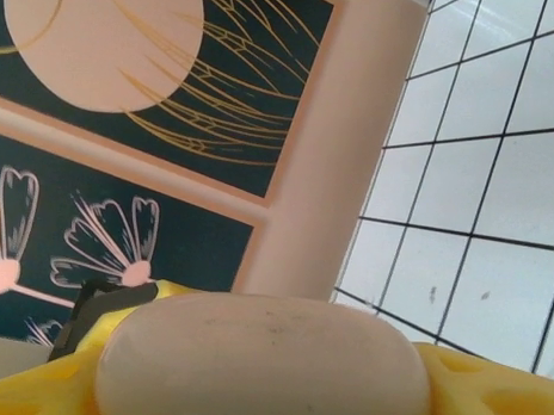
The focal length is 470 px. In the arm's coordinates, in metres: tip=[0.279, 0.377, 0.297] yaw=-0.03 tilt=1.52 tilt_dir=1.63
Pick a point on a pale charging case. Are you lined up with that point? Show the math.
Pale charging case: at (259, 354)
Spot straight below the gripper: right of the image
Error right in the image ≈ 0.018 m (measured in the arm's xy plane; from this camera angle, the point appears left of the landing spot)
Error up in the image ≈ -0.012 m
Image right, in the arm's axes = (cos(yaw), sin(yaw)) = (cos(-0.03), sin(-0.03)) = (1.000, -0.030)
Image up, in the arm's axes = (-sin(yaw), cos(yaw)) = (0.030, 1.000)
Move = error right × image right + error up × image up = 0.018 × (1.000, -0.030) + (-0.012) × (0.030, 1.000) = (0.018, -0.013) m
Target = tip + move = (0.279, 0.377) + (0.018, -0.013) = (0.297, 0.364) m
Length of the move = √(0.018² + (-0.013)²) = 0.022 m
Lined up (within 0.02 m)? 0.022 ≥ 0.02, so no
